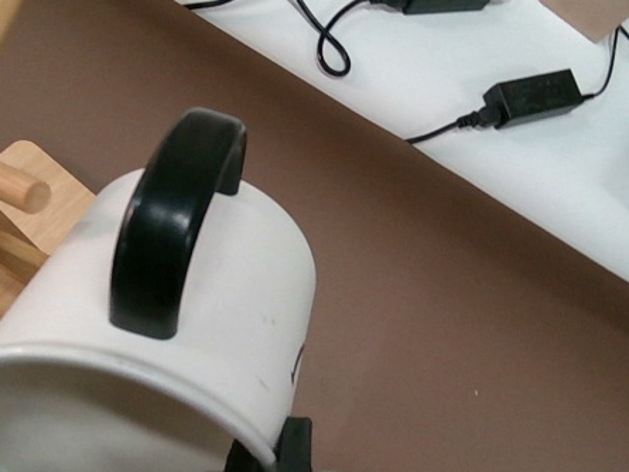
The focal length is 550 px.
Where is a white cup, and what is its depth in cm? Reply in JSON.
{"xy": [77, 407], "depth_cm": 18.2}
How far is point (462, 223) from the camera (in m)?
0.56
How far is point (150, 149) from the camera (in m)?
0.50
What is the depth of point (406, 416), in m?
0.50
